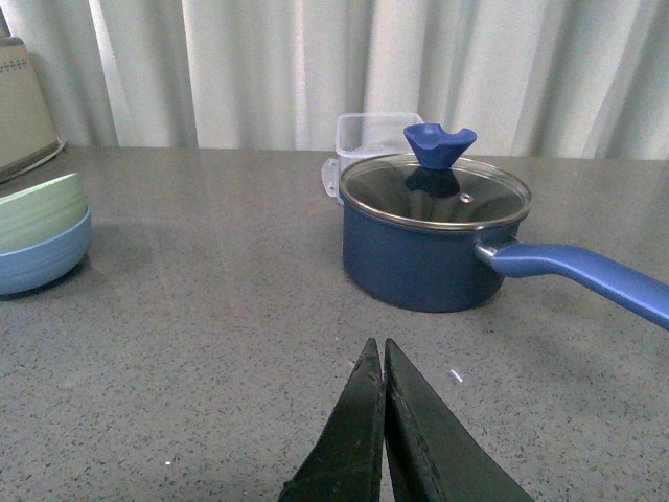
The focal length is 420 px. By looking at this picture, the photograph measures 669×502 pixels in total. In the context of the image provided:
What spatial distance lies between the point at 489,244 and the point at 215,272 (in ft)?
0.846

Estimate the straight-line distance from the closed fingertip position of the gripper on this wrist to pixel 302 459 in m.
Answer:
0.177

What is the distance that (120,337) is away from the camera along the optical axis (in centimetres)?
33.3

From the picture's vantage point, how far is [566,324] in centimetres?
35.3

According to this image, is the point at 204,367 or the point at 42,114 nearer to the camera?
the point at 204,367

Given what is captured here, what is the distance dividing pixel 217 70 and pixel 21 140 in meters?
0.329

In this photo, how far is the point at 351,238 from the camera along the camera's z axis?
37.4cm

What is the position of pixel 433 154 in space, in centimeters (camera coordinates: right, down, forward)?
(8.2, -8.5, 34.8)

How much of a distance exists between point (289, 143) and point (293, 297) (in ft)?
1.569

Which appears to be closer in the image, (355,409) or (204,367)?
(355,409)

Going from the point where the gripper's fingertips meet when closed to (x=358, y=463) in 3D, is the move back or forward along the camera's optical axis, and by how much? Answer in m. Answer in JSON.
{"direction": "back", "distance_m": 0.038}

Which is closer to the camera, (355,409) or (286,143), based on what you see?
(355,409)

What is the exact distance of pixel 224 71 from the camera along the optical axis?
0.710 m

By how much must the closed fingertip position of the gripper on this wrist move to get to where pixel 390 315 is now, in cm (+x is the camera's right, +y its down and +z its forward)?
(4.0, 2.9, 26.2)

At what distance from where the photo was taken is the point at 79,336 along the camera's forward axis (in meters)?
0.334

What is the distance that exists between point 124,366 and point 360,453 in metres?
0.294

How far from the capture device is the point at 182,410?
27.4 cm

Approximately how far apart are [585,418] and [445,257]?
0.470 ft

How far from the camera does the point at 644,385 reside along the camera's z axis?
0.977ft

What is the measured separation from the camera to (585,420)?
10.66 inches

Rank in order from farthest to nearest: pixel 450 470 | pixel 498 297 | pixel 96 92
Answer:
pixel 96 92
pixel 498 297
pixel 450 470

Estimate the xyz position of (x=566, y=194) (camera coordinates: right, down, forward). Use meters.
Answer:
(0.339, -0.091, 0.606)

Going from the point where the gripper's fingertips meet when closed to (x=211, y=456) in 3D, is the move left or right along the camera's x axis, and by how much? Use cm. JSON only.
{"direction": "left", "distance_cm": 8.1}

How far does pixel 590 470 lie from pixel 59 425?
0.327m

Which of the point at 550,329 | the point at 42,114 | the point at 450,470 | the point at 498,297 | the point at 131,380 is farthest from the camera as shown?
the point at 42,114

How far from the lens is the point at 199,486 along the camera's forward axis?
0.758ft

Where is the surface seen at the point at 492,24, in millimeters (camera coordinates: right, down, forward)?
(247, -363, 646)
